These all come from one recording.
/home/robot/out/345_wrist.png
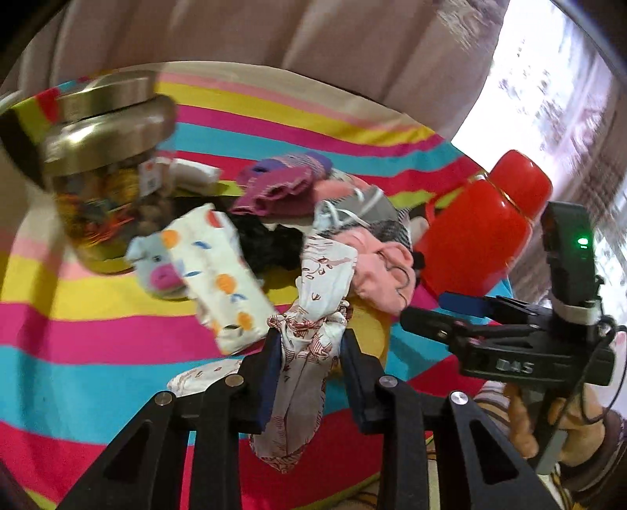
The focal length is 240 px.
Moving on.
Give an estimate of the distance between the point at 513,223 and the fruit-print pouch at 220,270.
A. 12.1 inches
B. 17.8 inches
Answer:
A.
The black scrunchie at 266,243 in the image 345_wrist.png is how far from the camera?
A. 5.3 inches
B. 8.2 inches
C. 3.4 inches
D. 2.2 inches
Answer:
B.
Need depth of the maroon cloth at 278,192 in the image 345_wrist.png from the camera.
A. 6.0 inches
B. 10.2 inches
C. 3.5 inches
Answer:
B.
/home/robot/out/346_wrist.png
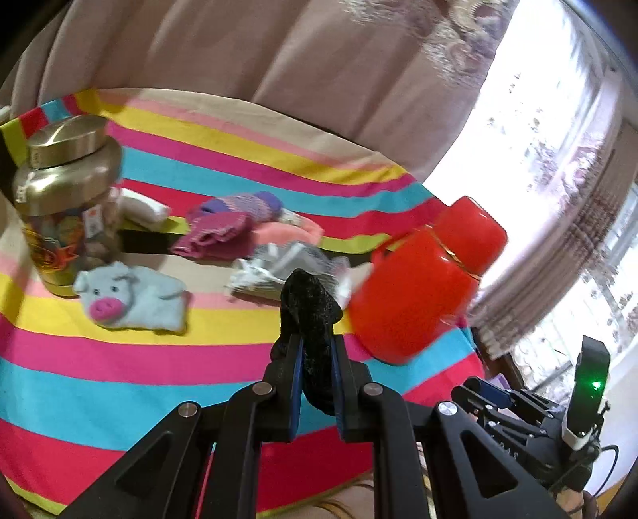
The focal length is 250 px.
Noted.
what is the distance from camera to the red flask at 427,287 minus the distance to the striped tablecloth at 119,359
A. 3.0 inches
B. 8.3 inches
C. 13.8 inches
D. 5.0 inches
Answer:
A.
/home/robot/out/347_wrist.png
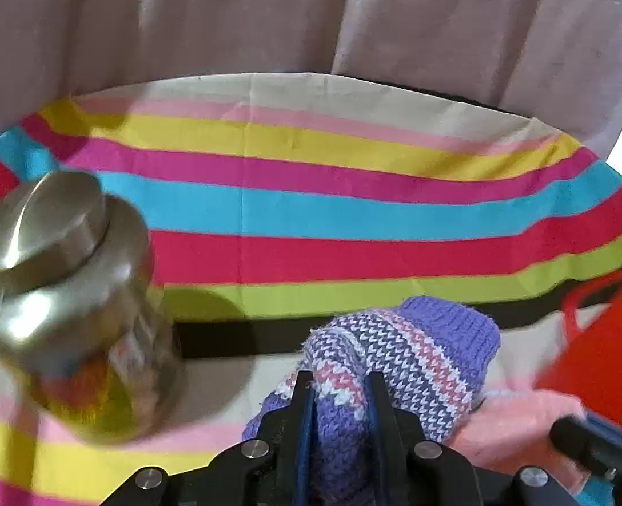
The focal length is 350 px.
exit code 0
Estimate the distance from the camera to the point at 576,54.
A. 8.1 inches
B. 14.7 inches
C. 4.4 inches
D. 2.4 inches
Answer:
B.
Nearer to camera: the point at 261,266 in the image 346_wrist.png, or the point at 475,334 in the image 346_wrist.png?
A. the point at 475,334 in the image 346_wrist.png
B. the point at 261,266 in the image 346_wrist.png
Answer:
B.
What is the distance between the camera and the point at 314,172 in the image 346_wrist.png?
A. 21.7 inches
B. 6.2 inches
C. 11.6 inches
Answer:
A.
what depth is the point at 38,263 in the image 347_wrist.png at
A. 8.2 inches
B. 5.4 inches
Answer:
B.
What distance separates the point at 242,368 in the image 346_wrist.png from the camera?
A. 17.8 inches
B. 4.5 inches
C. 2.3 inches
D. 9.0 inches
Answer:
D.
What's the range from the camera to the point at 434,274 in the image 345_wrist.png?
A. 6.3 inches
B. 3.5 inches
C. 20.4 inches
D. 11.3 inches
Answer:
D.
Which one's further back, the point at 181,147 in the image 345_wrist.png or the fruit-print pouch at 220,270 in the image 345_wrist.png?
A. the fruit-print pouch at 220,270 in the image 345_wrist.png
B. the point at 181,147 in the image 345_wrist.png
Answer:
B.
